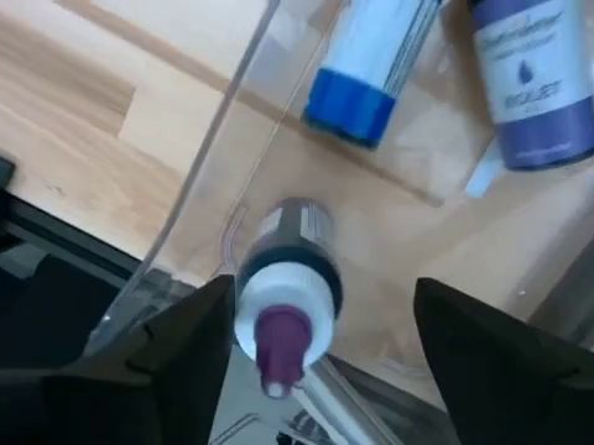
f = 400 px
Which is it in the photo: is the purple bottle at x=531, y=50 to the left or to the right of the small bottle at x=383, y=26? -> right
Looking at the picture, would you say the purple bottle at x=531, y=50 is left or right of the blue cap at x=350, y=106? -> right
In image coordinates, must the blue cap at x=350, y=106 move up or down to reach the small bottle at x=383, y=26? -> up
